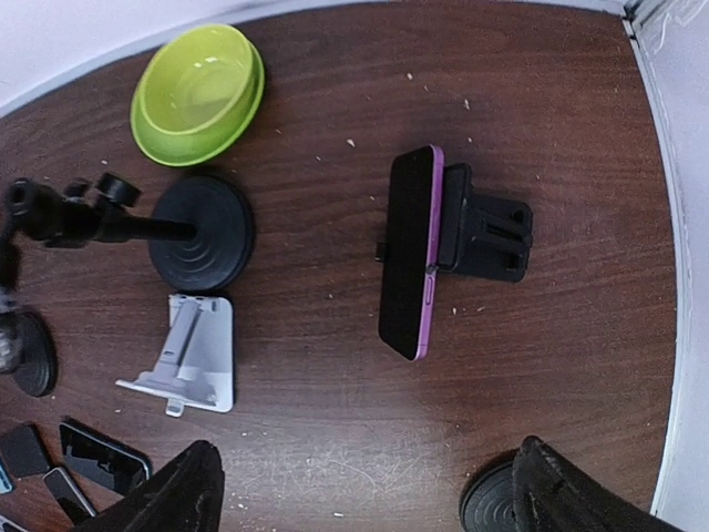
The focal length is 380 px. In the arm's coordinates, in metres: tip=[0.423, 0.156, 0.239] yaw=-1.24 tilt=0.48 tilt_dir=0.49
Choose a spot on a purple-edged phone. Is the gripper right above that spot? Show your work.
Purple-edged phone: at (417, 171)
Going straight down, the gripper lands at: (386, 341)
Gap right in the image ≈ 0.025 m
Gap up in the image ≈ 0.126 m
Image right, in the arm's axes = (cos(yaw), sin(yaw)) = (cos(-1.24), sin(-1.24)) = (0.325, -0.946)
Image up, in the arm's axes = (-sin(yaw), cos(yaw)) = (0.946, 0.325)
Move = gap right * image right + gap up * image up = 0.025 * (0.325, -0.946) + 0.126 * (0.946, 0.325) = (0.127, 0.017) m
New position = tip + move = (0.423, 0.156) + (0.127, 0.017) = (0.550, 0.173) m
Distance to move = sqrt(0.127^2 + 0.017^2) = 0.128 m
Lined up (within 0.02 m)? 0.128 >= 0.02, so no
